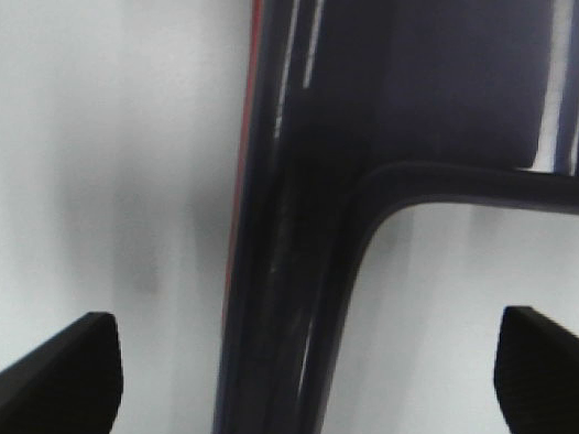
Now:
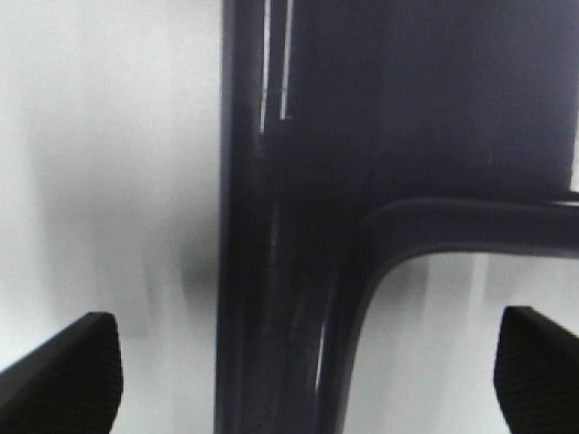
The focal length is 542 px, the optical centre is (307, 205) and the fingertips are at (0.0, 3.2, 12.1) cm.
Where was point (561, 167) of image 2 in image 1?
[531, 139]
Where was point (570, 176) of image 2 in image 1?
[539, 147]
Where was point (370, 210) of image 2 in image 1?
[365, 173]
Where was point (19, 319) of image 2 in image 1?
[36, 301]
